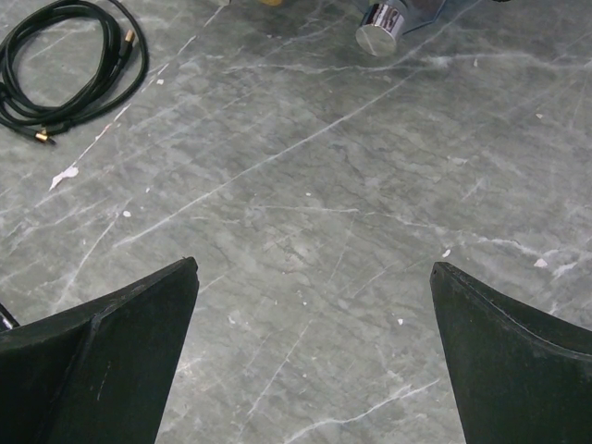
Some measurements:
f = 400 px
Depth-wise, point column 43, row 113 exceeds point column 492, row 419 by 0.334 metres.
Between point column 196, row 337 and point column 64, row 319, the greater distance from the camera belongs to point column 196, row 337.
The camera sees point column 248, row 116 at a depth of 0.394 metres.
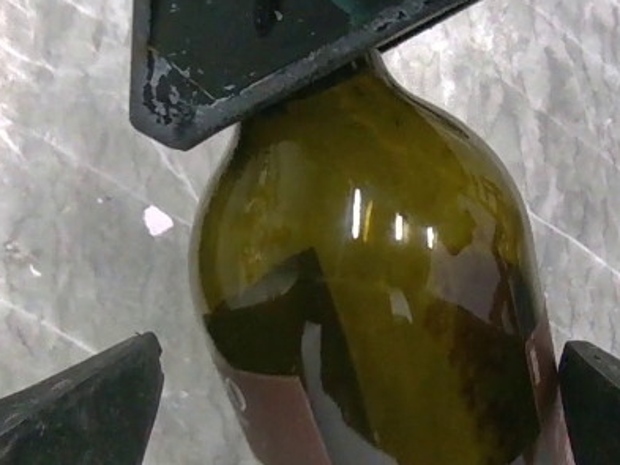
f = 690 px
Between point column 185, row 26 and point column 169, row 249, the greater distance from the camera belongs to point column 169, row 249.
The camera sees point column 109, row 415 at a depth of 0.127 metres.
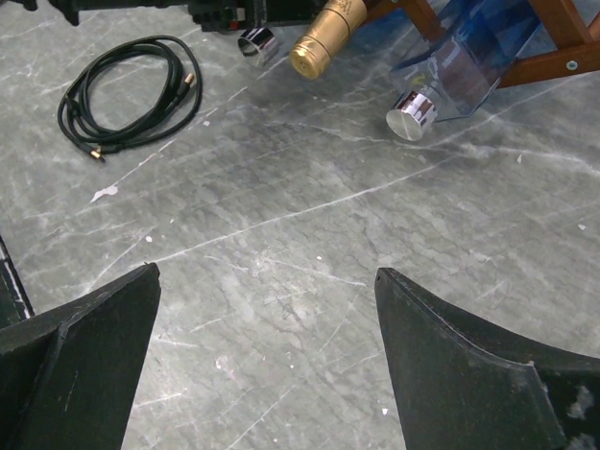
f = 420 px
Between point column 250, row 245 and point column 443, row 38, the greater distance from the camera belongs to point column 250, row 245.
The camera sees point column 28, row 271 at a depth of 0.418 metres.
